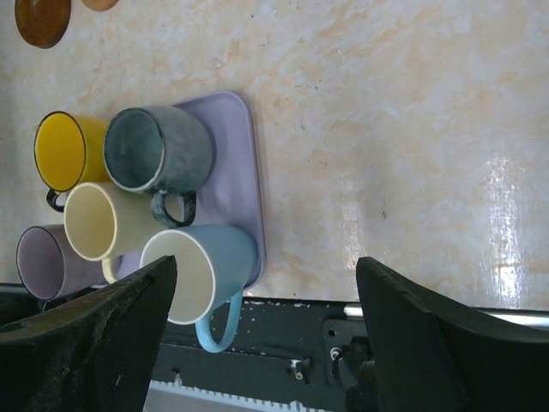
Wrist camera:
Laterally, the mauve-grey cup at column 54, row 272 lies away from the gripper tips by 27.2 cm left.
To center on the dark grey-green cup at column 143, row 158, the arm must translate left.
Aligning the TCP with the tray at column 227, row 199 requires a shift to the left.
The distance separating the yellow cup at column 69, row 141 from the fingertips is 36.1 cm.
Counting only the direction the gripper points, the mauve-grey cup at column 54, row 272 is ahead of the jaw tips by 12.8 cm.
To be level with the dark grey-green cup at column 143, row 158, the gripper must still advance 20.4 cm.
The estimated depth of the tray from the camera is 38.2 cm.
